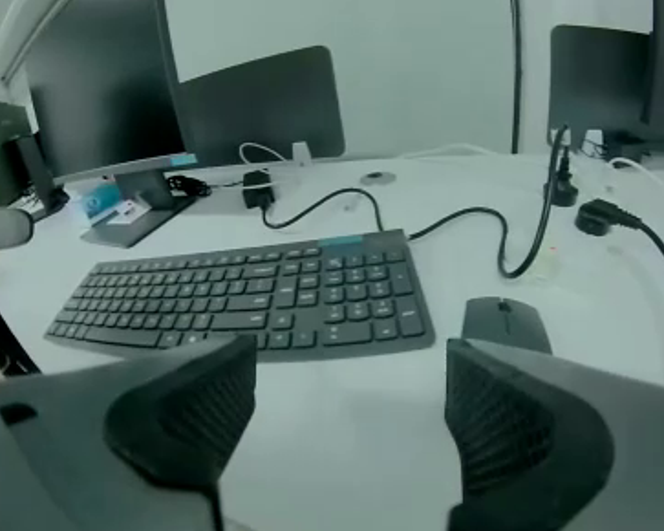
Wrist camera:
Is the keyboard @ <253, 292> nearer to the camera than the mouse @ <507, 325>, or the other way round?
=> the mouse
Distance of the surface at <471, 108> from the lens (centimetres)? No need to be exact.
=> 62 centimetres
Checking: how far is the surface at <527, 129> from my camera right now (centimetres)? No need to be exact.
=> 58 centimetres
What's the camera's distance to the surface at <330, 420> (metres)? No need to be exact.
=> 0.17 metres
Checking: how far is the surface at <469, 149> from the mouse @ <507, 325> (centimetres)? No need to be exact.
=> 69 centimetres
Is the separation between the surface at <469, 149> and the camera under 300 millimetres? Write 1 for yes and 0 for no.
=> 0
